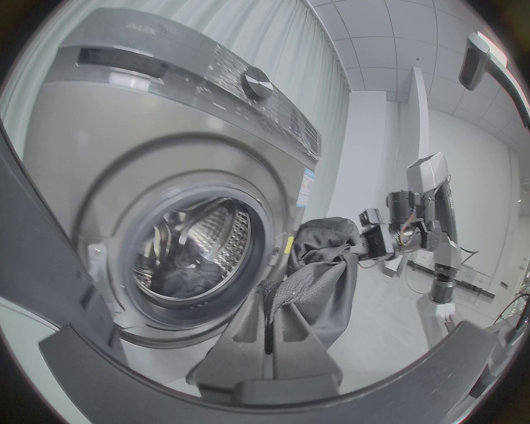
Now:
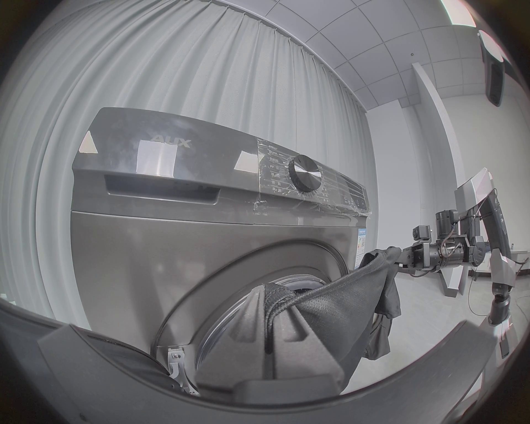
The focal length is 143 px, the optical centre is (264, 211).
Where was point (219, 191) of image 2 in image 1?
[167, 70]
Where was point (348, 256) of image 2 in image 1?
[289, 185]
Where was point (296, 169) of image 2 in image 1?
[249, 78]
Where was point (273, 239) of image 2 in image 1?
[210, 129]
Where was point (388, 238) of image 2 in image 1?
[338, 210]
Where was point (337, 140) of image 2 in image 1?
[312, 104]
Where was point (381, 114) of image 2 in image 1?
[364, 98]
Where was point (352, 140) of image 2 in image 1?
[328, 109]
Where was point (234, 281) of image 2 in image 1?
[163, 165]
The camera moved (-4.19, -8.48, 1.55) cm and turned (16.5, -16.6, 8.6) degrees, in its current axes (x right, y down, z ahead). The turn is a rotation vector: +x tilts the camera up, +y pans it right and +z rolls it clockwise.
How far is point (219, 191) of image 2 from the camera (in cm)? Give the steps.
Same point in image 1: (167, 70)
Lens distortion: too large to triangulate
Depth by eye ~ 15.0 cm
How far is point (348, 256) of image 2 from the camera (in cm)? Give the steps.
Same point in image 1: (289, 185)
Lens distortion: too large to triangulate
Depth by eye ~ 30.9 cm
